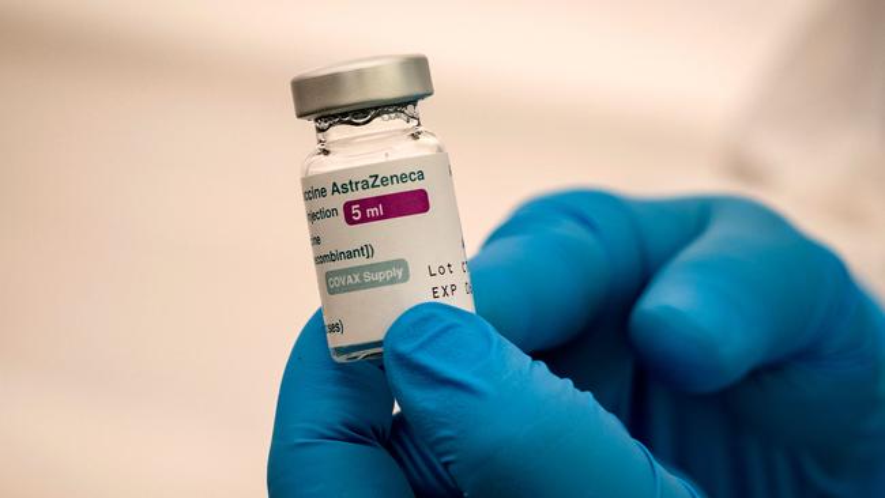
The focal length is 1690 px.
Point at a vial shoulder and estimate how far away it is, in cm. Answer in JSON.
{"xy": [371, 153], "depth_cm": 25.3}
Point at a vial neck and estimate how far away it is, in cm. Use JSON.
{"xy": [366, 125], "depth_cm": 26.2}
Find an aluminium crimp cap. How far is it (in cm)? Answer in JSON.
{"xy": [361, 85], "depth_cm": 24.8}
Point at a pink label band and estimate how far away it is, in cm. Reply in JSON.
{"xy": [387, 207], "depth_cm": 24.7}
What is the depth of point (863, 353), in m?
0.353
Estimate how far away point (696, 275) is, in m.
0.329
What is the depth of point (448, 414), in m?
0.256
